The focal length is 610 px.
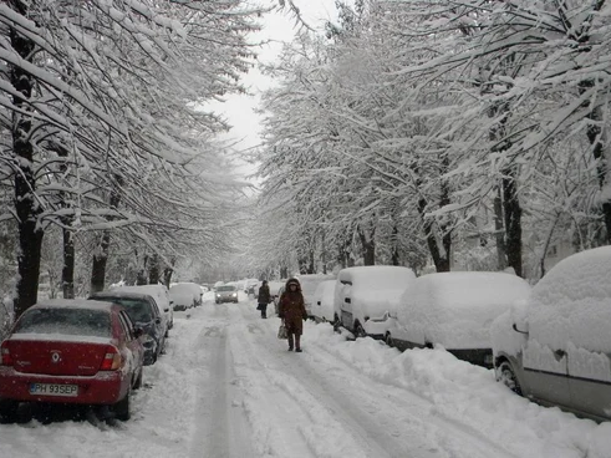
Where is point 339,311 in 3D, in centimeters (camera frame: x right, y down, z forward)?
(99, 247, 1826)

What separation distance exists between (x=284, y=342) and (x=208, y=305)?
1246 inches

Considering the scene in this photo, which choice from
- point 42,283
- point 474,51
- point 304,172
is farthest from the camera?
point 42,283

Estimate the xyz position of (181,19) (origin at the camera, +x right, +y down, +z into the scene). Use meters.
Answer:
(-2.10, -3.53, 10.08)

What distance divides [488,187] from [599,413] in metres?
6.21

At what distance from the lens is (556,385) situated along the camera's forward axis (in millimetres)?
6998

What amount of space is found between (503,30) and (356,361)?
7.08 m

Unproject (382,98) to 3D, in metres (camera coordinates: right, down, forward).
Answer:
(2.67, -4.55, 21.48)

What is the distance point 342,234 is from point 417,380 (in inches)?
669

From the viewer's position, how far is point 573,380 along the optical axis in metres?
6.65

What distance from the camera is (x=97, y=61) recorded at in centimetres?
672

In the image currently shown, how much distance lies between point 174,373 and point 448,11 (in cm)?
933

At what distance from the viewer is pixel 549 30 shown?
11.5m

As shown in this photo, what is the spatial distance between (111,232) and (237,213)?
6.76 m

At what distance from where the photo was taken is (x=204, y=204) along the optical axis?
14833 mm

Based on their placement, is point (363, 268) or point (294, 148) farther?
point (294, 148)

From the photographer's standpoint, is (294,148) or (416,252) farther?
(416,252)

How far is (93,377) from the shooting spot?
7.05 metres

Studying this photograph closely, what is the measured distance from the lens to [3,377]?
690cm

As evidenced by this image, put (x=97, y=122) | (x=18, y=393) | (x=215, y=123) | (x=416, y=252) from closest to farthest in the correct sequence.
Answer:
(x=18, y=393) < (x=97, y=122) < (x=215, y=123) < (x=416, y=252)

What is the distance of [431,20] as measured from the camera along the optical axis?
44.4ft

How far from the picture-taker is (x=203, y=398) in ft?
29.7

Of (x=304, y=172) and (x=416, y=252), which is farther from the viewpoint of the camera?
(x=416, y=252)
